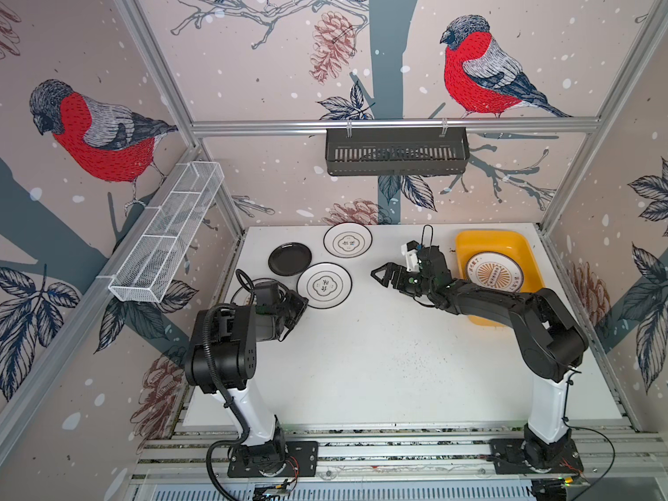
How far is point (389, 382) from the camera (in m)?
0.877
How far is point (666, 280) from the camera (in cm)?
72.9
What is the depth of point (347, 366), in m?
0.888
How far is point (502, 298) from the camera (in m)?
0.603
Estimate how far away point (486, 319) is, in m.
0.643
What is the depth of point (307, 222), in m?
1.250
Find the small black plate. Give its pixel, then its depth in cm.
(289, 258), 112.7 cm
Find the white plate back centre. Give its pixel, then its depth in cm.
(343, 240), 118.4 cm
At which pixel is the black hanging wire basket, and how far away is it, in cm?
(426, 154), 106.6 cm
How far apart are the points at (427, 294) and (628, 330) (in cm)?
56.7
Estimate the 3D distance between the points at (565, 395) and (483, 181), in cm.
74.9
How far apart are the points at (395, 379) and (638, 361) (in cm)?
62.8
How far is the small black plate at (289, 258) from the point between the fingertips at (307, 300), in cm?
19.2
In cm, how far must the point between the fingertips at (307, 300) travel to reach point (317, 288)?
5.2
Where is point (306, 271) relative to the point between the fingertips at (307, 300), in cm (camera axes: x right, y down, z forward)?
-1.5, -8.8, 5.5
